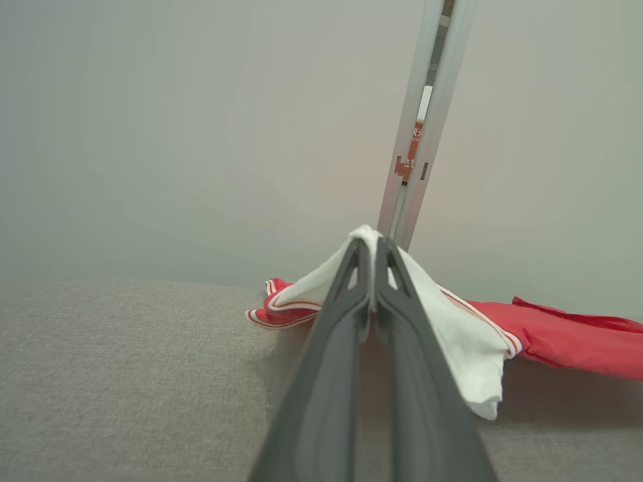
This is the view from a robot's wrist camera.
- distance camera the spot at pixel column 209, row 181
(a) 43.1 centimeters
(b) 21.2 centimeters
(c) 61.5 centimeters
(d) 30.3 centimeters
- (c) 61.5 centimeters
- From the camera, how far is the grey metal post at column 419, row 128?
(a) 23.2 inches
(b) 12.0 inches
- (a) 23.2 inches
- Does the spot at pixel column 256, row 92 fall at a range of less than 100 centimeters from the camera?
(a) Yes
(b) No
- (a) Yes
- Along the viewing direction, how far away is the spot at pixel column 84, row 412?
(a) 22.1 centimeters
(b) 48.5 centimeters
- (a) 22.1 centimeters
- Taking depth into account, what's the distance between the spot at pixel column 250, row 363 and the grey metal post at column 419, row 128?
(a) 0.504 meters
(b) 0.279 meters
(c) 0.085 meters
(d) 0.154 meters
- (a) 0.504 meters
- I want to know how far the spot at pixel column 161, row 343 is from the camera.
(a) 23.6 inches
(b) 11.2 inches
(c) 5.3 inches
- (b) 11.2 inches
